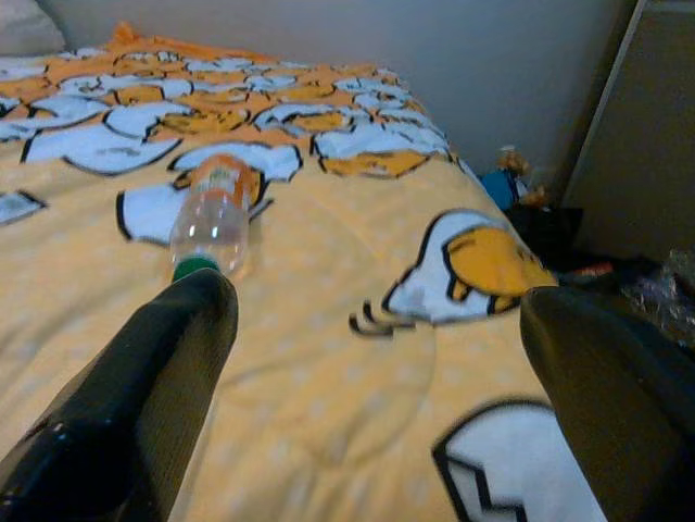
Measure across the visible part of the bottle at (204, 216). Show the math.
Physical span ≈ 5.3 cm
Edges: (179, 214), (248, 222)
Span in the image = √((248 − 179)² + (222 − 214)²) = 69 px
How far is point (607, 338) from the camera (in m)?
0.074
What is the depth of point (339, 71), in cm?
105.3
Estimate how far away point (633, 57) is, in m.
1.069
